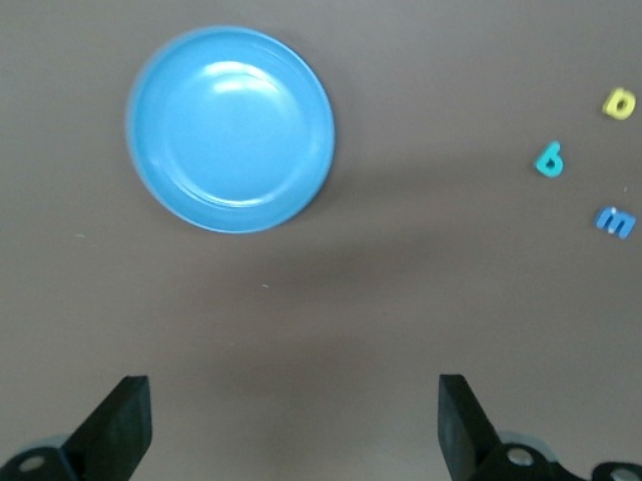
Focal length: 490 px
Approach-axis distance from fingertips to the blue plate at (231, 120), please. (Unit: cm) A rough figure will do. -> 33
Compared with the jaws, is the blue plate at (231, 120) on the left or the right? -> left
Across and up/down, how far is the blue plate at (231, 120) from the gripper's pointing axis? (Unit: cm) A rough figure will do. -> 8 left, 11 up
